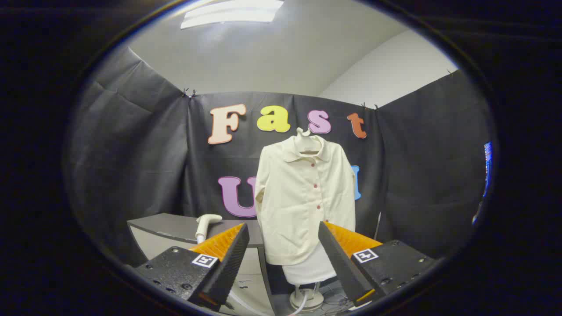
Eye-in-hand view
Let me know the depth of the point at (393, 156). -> about 44.1 inches
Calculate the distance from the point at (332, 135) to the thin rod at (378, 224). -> about 44.6 inches
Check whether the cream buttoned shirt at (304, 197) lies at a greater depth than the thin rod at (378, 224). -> no
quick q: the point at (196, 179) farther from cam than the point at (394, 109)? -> no
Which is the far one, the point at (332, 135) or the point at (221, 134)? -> the point at (332, 135)
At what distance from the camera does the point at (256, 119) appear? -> about 40.5 inches
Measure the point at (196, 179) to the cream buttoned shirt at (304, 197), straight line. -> about 27.9 inches
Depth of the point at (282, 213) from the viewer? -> about 22.5 inches
